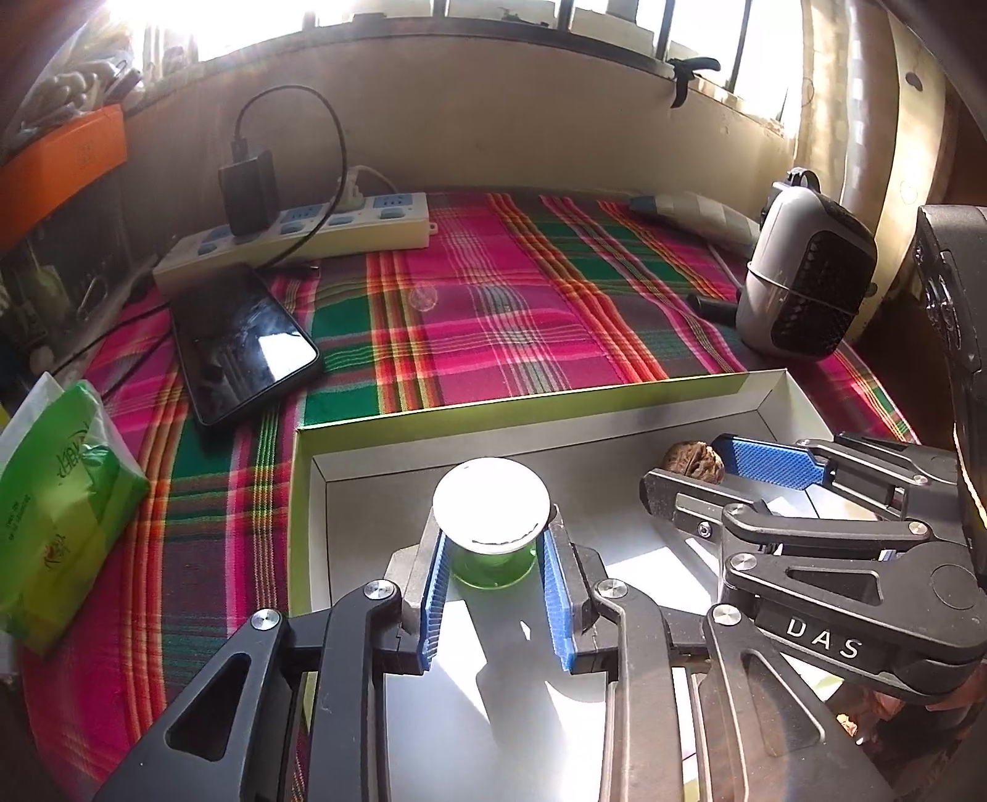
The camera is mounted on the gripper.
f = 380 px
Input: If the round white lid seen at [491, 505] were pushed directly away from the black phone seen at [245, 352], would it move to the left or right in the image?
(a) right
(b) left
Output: a
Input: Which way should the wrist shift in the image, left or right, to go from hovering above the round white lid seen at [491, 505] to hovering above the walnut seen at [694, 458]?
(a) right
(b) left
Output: a
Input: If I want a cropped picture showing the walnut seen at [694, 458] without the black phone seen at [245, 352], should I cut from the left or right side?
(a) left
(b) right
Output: a
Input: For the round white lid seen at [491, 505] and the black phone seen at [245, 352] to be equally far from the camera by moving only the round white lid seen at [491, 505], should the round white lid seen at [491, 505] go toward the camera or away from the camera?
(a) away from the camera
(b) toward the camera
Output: a
